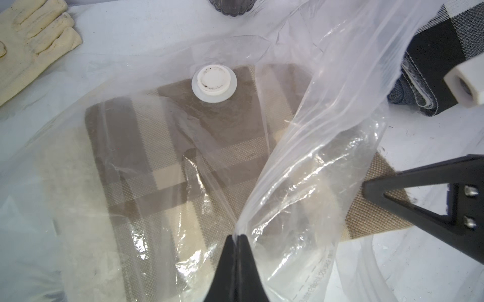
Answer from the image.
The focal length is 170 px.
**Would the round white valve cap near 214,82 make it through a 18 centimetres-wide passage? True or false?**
true

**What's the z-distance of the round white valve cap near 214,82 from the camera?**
27.4 centimetres

